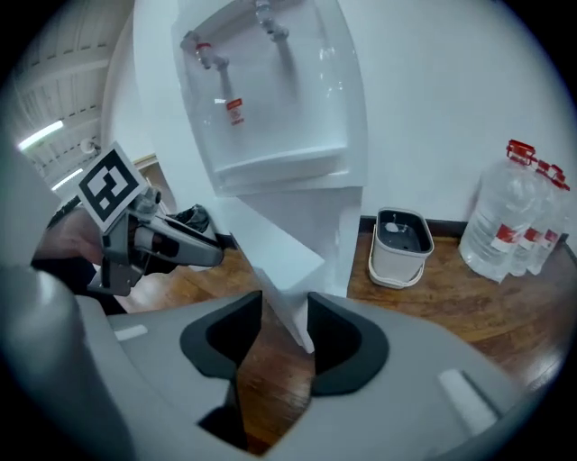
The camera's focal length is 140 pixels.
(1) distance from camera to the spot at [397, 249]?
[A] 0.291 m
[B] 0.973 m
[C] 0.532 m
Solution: [A] 0.291 m
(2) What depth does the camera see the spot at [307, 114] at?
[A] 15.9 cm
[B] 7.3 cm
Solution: [A] 15.9 cm
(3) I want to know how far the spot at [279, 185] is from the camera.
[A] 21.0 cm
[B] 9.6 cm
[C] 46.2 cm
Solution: [A] 21.0 cm
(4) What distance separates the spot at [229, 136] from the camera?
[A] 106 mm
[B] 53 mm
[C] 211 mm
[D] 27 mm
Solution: [C] 211 mm
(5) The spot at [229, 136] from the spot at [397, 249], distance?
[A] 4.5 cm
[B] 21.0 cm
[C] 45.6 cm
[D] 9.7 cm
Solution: [C] 45.6 cm
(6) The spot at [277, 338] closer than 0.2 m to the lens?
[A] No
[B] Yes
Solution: [A] No
